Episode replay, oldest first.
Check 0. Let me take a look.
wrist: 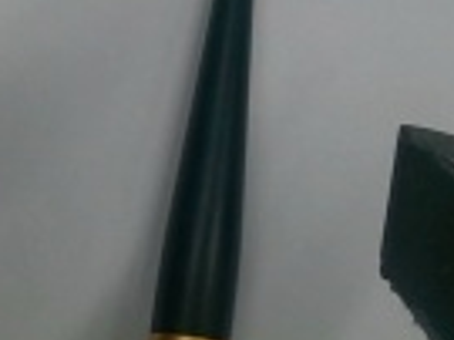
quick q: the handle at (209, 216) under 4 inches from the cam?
nope

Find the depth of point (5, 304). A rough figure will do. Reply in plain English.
Depth: 6 inches.

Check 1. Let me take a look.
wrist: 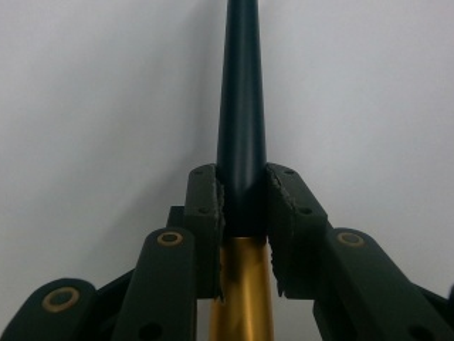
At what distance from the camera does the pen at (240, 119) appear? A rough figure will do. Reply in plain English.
Roughly 3 inches from the viewpoint.

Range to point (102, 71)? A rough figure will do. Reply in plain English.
Somewhere near 5 inches.

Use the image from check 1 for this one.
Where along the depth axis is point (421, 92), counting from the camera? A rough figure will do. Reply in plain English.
5 inches.

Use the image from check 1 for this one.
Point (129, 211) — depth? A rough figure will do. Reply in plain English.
I'd estimate 5 inches.

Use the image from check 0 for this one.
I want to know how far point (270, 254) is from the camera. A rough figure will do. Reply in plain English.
Depth: 7 inches.

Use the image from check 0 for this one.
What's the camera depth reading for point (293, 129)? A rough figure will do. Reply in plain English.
Estimated at 7 inches.

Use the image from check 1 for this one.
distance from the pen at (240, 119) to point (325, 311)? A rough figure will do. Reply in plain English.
About 2 inches, straight-line.

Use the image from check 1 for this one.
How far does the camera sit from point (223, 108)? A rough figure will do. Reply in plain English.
Approximately 3 inches.

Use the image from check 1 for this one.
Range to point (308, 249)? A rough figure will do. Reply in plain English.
Point (308, 249) sits about 3 inches away.

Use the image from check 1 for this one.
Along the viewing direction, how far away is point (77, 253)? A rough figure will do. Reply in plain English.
Roughly 5 inches.

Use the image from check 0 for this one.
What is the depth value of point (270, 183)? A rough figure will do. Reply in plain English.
Looks like 7 inches.

